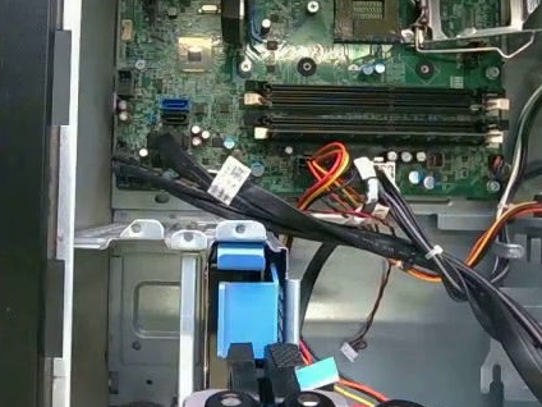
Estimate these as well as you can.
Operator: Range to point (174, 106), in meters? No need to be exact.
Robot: About 0.31 meters from the camera.
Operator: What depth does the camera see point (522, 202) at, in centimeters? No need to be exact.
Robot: I'd say 34 centimeters.
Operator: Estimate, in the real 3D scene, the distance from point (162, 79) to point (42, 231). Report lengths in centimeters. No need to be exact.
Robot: Around 18 centimeters.
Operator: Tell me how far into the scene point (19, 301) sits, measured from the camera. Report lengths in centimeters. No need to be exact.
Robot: Somewhere near 16 centimeters.
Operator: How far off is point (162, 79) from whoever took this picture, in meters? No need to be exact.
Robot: Close to 0.31 meters.
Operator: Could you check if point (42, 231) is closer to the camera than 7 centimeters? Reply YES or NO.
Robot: NO.
